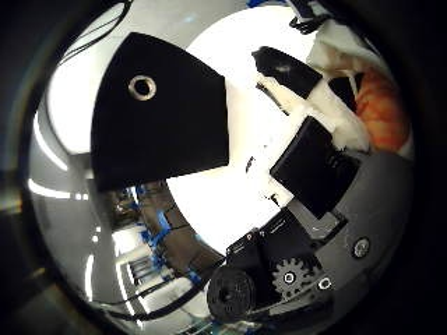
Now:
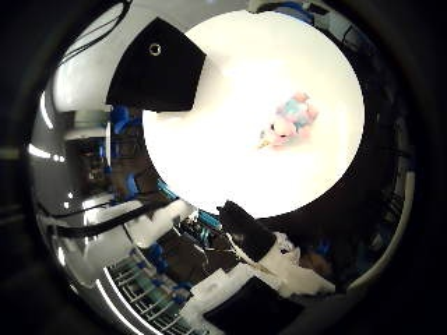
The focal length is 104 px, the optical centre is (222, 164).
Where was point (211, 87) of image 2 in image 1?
[252, 129]
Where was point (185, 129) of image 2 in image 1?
[224, 190]
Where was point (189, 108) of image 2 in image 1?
[225, 164]
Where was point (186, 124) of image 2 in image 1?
[225, 185]
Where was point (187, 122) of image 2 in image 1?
[226, 181]
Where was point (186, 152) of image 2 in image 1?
[232, 219]
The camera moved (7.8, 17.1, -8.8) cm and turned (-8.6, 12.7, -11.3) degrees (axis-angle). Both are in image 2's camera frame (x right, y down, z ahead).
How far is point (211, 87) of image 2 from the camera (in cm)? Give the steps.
Same point in image 1: (252, 129)
Lens distortion: too large to triangulate
Depth ≈ 32.7 cm
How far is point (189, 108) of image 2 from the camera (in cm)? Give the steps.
Same point in image 1: (225, 164)
Lens distortion: too large to triangulate
Depth ≈ 36.4 cm
